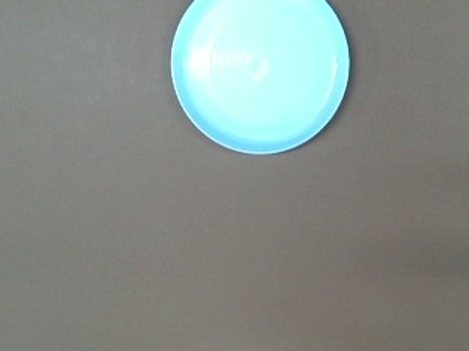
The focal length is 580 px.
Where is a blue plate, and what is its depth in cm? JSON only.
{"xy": [261, 49], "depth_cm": 60.5}
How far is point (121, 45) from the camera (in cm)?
61.6
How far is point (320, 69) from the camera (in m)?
0.602
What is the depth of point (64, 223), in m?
0.650
